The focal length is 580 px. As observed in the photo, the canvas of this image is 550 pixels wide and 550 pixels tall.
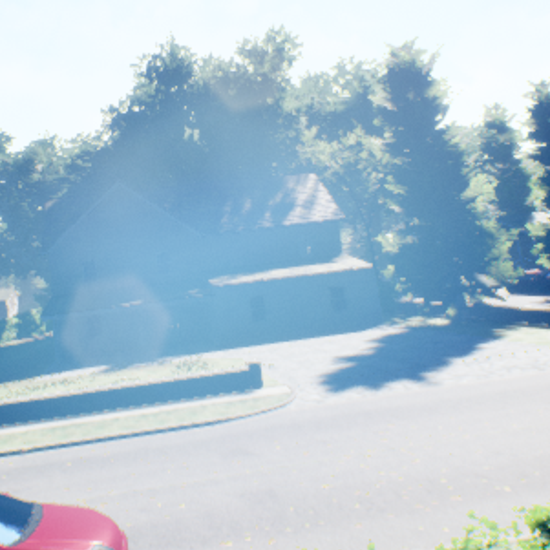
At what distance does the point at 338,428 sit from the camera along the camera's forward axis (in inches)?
596

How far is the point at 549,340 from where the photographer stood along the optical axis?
25.0m

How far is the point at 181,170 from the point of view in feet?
180

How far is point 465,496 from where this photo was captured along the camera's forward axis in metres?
10.6

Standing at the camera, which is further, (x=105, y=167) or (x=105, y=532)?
(x=105, y=167)

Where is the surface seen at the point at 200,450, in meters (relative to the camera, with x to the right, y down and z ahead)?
(-1.85, 3.99, 14.37)

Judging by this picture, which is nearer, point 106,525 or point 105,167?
point 106,525

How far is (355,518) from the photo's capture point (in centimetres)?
1009

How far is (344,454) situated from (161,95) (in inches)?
1969

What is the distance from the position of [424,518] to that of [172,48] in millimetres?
54530

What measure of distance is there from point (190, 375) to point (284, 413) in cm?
432

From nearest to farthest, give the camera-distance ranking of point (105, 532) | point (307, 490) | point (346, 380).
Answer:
1. point (105, 532)
2. point (307, 490)
3. point (346, 380)

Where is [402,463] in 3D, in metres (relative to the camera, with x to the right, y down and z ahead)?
(2.31, 3.46, 12.38)

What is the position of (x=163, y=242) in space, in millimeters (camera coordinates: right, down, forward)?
(-7770, -2348, 39625)

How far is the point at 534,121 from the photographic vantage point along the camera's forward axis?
47951 millimetres

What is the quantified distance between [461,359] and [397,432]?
9.37 meters

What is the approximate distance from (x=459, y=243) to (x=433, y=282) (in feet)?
8.26

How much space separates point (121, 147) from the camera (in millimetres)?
52139

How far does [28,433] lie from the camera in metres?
17.1

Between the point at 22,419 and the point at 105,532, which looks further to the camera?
the point at 22,419

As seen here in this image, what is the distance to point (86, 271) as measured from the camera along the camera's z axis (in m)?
38.6

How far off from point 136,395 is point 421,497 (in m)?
11.3

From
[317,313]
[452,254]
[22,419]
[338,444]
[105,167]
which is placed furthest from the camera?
[105,167]
